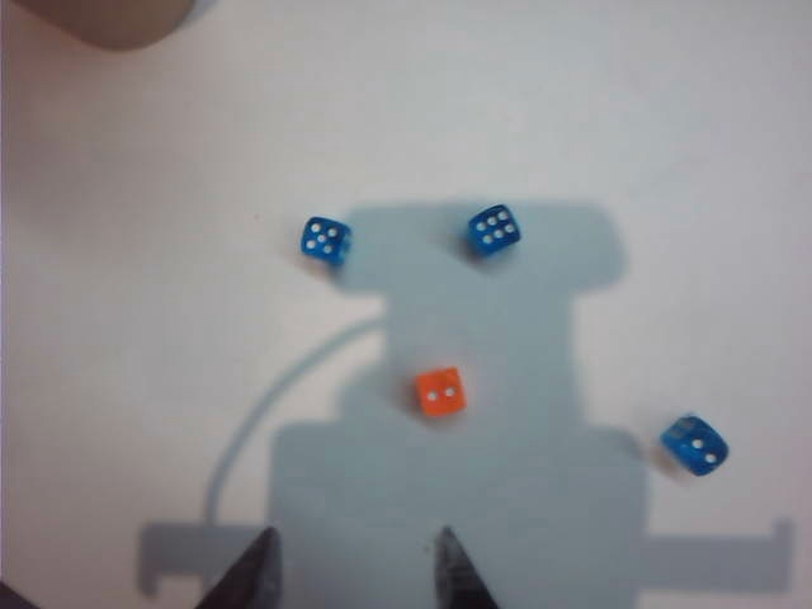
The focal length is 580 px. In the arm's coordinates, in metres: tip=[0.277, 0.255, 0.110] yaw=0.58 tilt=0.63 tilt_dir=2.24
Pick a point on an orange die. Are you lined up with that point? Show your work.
Orange die: at (440, 392)
Where the gripper would land if it went straight down: (402, 449)
Error right in the image ≈ 0.011 m
Error up in the image ≈ 0.018 m
Image right, in the arm's axes = (cos(yaw), sin(yaw)) = (cos(0.58), sin(0.58)) = (0.836, 0.548)
Image up, in the arm's axes = (-sin(yaw), cos(yaw)) = (-0.548, 0.836)
Move = error right × image right + error up × image up = 0.011 × (0.836, 0.548) + 0.018 × (-0.548, 0.836) = (-0.001, 0.021) m
Target = tip + move = (0.277, 0.255) + (-0.001, 0.021) = (0.276, 0.276) m
Distance to move = √((-0.001)² + 0.021²) = 0.021 m
Lined up (within 0.02 m)? 0.021 ≥ 0.02, so no
